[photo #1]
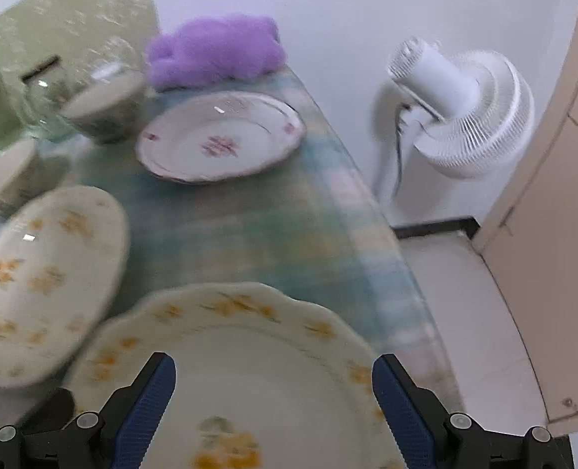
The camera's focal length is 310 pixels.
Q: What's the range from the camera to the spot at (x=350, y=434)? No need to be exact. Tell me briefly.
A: It's 15 cm away.
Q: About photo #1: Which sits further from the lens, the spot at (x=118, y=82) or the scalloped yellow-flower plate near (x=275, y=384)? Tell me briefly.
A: The spot at (x=118, y=82).
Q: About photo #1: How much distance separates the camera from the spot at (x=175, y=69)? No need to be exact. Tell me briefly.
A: Roughly 42 cm.
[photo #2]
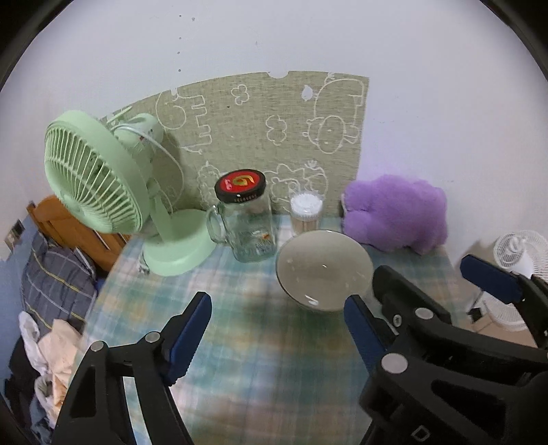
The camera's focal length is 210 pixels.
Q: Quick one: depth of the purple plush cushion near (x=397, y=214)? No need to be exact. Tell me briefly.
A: The camera is 31 cm from the purple plush cushion near (x=397, y=214).
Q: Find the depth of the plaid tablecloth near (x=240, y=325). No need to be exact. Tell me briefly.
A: Maybe 28 cm.
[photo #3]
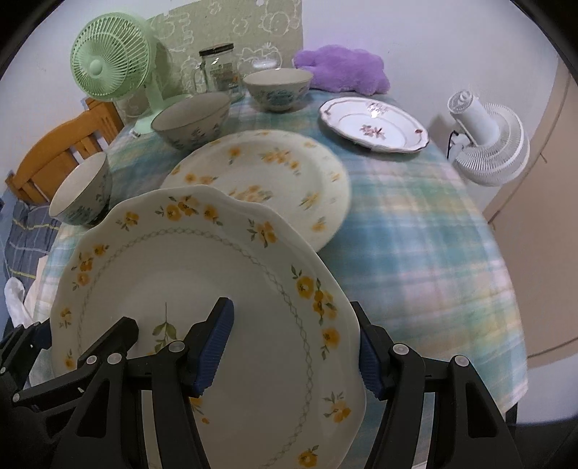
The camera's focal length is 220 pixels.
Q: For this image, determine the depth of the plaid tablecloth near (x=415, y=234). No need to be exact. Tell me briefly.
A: Somewhere near 21 cm.
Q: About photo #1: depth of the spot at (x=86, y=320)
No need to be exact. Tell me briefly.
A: Roughly 17 cm from the viewpoint.
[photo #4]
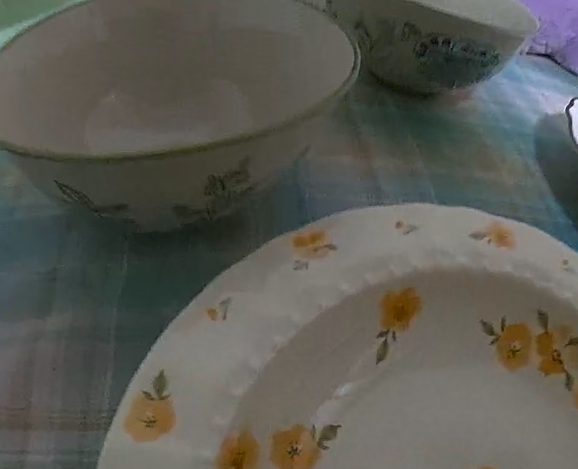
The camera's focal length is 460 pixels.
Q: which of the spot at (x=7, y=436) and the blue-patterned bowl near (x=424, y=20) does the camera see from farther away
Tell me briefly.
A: The blue-patterned bowl near (x=424, y=20) is further.
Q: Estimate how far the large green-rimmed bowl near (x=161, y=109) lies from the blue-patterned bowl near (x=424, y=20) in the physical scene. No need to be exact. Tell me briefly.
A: ~12 cm
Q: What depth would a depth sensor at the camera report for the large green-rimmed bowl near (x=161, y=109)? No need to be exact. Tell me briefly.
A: Depth: 18 cm.
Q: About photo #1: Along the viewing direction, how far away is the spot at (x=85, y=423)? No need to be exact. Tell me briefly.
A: Looks like 6 cm.
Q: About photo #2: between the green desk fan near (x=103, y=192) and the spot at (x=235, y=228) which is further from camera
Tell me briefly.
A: My answer is the spot at (x=235, y=228).
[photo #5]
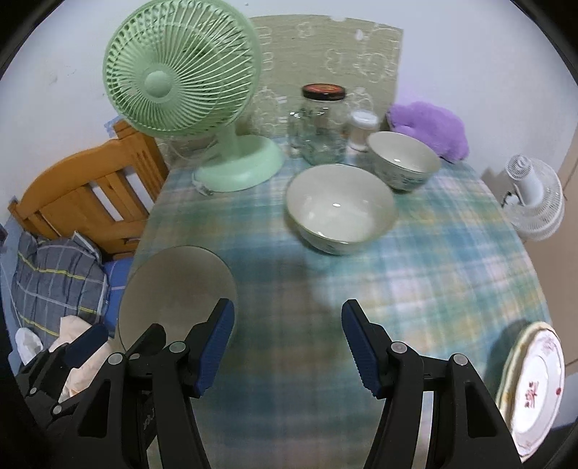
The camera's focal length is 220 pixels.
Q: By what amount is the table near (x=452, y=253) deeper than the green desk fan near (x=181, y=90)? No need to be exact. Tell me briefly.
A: 8 cm more distance.
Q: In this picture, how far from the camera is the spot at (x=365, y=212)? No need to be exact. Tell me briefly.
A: 27 cm or so.
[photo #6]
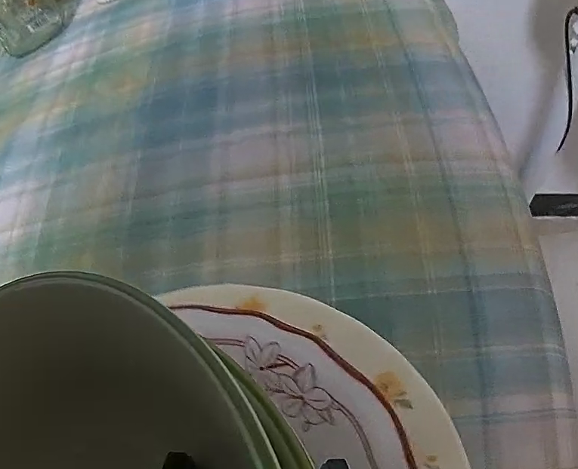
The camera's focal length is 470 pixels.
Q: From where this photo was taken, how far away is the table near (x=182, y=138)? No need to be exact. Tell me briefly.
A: It's about 30 cm away.
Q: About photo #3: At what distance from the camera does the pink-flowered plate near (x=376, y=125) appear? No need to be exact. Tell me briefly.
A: The pink-flowered plate near (x=376, y=125) sits about 32 cm away.
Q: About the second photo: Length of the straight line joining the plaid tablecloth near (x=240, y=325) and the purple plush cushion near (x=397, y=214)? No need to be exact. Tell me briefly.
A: Approximately 30 cm.
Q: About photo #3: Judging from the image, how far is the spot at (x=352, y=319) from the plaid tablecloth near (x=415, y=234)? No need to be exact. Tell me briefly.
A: About 17 cm, straight-line.
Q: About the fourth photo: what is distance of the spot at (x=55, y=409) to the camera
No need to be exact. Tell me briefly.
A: I'd estimate 12 cm.
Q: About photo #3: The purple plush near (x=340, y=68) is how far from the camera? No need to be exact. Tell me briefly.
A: Roughly 36 cm from the viewpoint.
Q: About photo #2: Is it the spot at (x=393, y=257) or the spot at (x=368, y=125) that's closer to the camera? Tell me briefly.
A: The spot at (x=368, y=125).
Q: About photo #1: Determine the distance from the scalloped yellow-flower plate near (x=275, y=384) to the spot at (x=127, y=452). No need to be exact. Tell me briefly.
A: Close to 13 cm.
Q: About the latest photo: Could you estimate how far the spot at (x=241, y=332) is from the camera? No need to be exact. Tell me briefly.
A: Approximately 17 cm.
